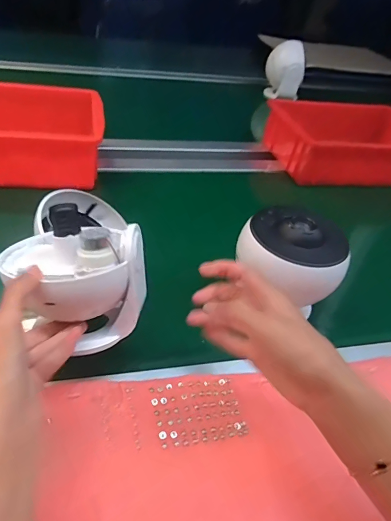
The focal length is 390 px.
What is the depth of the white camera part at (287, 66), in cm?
104.5
